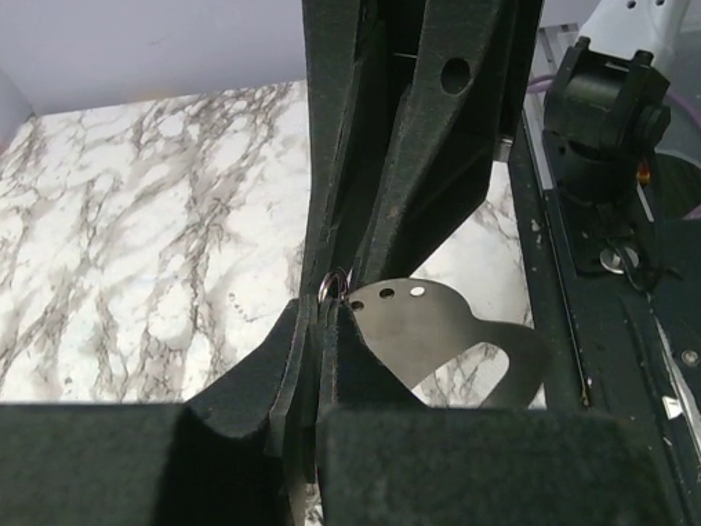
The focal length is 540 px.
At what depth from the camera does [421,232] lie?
179 mm

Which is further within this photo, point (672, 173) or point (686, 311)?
point (672, 173)

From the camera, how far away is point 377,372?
0.314ft

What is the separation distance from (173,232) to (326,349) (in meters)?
0.530

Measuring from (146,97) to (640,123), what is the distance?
0.700 metres

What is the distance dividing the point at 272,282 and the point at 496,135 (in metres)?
0.377

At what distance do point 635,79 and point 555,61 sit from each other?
1.014 ft

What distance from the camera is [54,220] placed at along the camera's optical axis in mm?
653

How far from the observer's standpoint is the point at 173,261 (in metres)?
0.570

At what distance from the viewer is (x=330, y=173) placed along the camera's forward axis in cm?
15.8

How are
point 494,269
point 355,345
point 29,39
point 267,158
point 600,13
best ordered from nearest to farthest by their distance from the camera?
point 355,345, point 600,13, point 494,269, point 267,158, point 29,39

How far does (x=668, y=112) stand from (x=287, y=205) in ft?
1.199

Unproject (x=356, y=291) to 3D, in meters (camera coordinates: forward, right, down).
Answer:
(0.157, 0.002, 0.008)

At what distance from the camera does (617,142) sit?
40.5cm

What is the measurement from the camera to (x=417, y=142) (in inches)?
5.87

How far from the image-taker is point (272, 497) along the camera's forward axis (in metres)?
0.067

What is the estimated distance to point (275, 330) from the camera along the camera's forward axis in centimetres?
12.0

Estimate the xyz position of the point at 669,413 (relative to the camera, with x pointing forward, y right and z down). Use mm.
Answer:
(382, 225, 106)

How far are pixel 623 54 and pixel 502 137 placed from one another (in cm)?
27.7

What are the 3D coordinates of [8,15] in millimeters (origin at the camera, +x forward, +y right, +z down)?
(737, -481, -348)

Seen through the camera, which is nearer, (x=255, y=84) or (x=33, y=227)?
(x=33, y=227)

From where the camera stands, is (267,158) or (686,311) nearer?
(686,311)

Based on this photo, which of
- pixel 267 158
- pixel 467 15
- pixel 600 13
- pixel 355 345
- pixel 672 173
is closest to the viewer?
pixel 355 345
